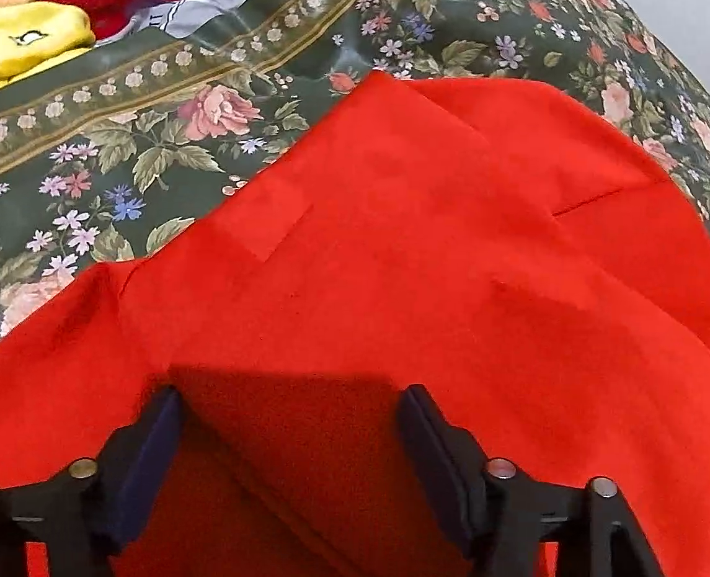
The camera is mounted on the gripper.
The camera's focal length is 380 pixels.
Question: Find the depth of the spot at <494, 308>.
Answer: 0.134 m.

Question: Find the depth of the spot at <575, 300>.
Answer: 0.134 m.

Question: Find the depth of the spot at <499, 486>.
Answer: 0.071 m.

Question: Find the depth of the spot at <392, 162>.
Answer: 0.164 m.

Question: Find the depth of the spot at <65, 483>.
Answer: 0.056 m.

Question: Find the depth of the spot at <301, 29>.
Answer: 0.234 m.

